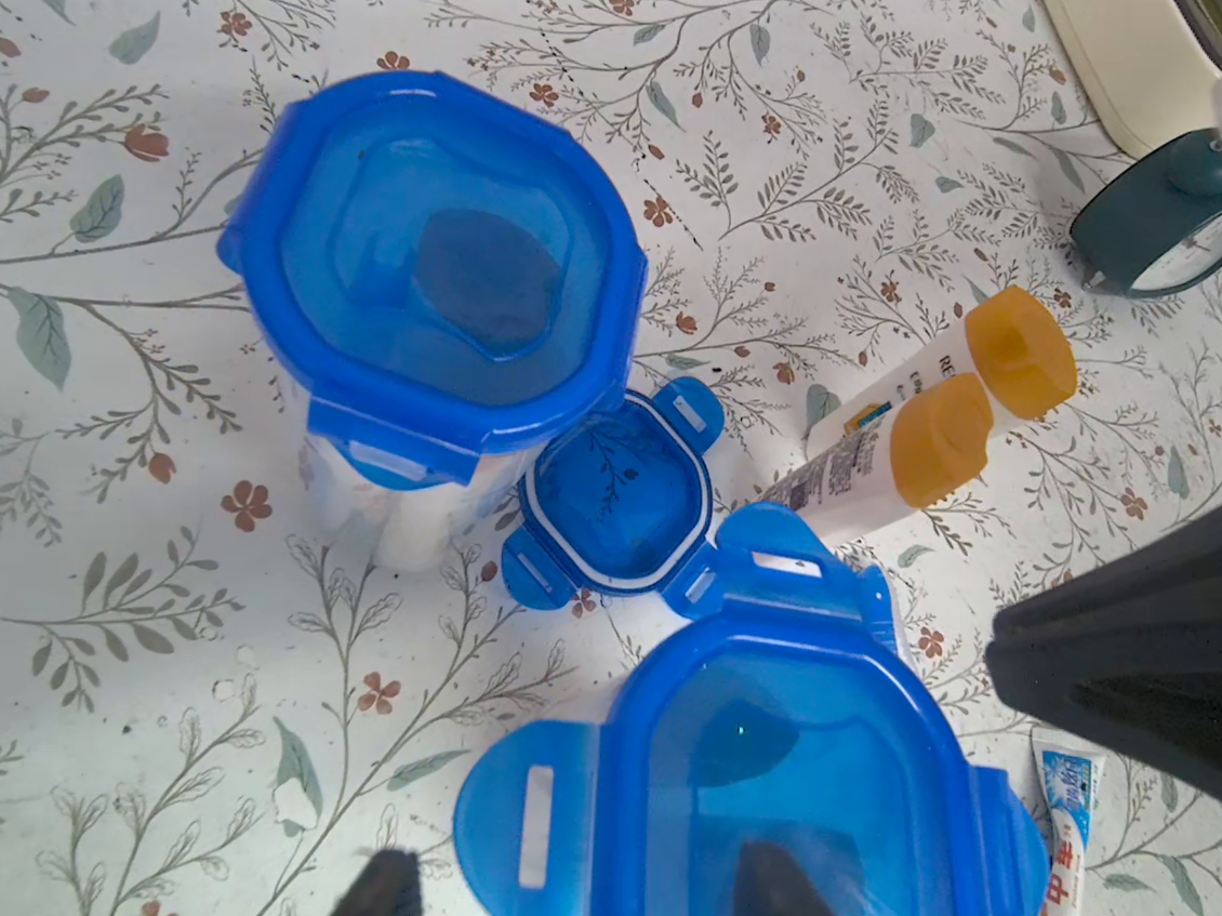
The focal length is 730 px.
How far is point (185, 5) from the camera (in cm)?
31.7
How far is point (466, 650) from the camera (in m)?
0.267
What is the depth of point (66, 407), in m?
0.251
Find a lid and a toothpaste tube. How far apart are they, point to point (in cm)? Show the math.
Lid: pixel (427, 246), depth ≈ 16.0 cm
Toothpaste tube: pixel (1070, 764), depth ≈ 32.3 cm
Offset across the image ≈ 30.0 cm
Depth offset = 32.3 - 16.0 = 16.3 cm
Distance = √(offset across the image² + depth offset²) = √(30.0² + 16.3²) = 34.1 cm
